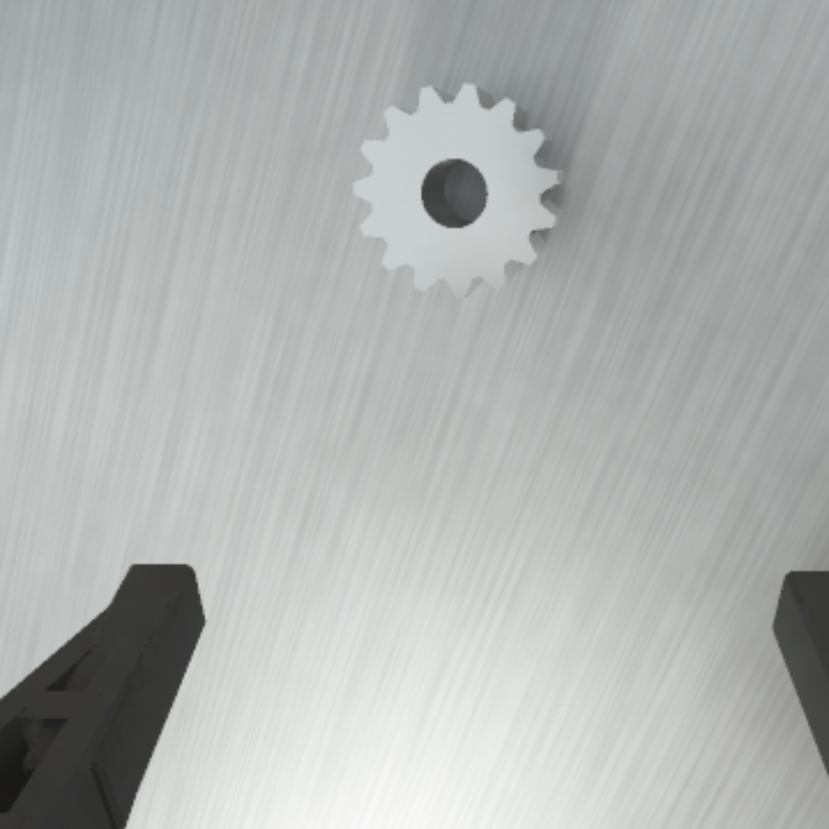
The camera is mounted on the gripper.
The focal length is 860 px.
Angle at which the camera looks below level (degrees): 70
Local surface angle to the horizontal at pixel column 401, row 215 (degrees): 0
